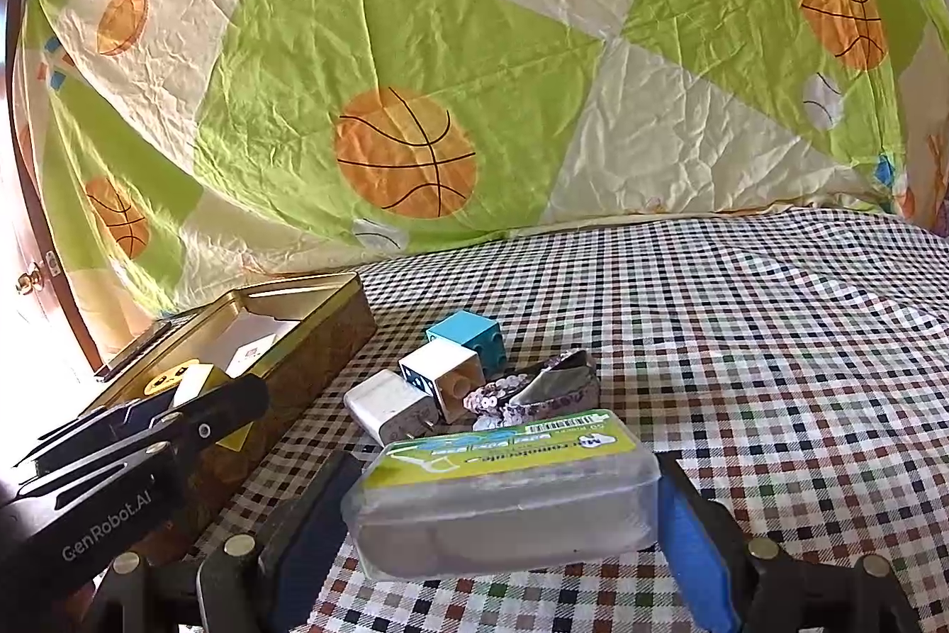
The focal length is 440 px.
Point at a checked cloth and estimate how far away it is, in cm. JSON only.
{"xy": [826, 371], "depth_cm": 20.0}
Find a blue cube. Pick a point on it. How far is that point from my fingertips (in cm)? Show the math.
Where the fingertips would meet: at (503, 459), depth ≈ 12.9 cm
Blue cube: at (468, 329), depth ≈ 26.8 cm
Forward = object depth - fingertip depth = 26.8 - 12.9 = 13.9 cm
Right of the fingertips ≈ -2.0 cm
Down from the fingertips ≈ -4.2 cm
Straight-line distance = sqrt(forward^2 + right^2 + down^2) = sqrt(13.9^2 + (-2.0)^2 + (-4.2)^2) = 14.7 cm
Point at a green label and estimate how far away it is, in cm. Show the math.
Location: (586, 435)
Edges: (371, 470), (624, 429)
Size in the image = sqrt((624 - 371)^2 + (470 - 429)^2) = 256 px
True size ≈ 6.8 cm
Distance from the camera = focal length * true size / size in the image = 440 * 6.8 / 256 = 11.7 cm
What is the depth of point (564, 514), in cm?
9.3
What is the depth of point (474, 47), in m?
0.37
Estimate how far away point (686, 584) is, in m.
0.08
